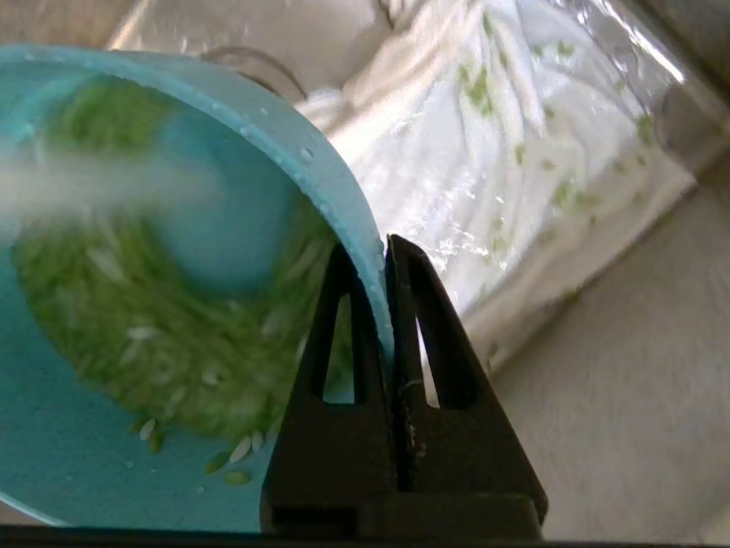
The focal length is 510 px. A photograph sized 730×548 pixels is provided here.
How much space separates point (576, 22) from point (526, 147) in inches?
3.60

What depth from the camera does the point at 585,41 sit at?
0.370m

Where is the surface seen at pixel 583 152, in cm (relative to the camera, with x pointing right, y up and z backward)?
(16.0, 9.0, -38.7)

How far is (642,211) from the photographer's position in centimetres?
39.2

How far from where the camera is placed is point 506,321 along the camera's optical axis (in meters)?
0.396

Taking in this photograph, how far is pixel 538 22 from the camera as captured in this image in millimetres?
361

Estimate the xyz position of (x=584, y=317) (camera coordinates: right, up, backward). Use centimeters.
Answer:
(16.0, -3.2, -38.6)

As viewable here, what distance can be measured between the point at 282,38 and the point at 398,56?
94 millimetres

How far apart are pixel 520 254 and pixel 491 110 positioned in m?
0.107

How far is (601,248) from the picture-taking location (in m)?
0.392

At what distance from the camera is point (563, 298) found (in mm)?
400

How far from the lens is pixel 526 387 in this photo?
38.3 cm

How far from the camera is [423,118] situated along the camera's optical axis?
34.9 centimetres

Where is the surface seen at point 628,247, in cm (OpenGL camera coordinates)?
(19.5, 2.0, -39.2)

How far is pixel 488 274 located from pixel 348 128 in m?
0.149

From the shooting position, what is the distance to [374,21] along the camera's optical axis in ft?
1.182

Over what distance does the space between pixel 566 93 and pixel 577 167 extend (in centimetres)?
5.3

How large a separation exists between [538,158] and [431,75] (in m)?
0.103
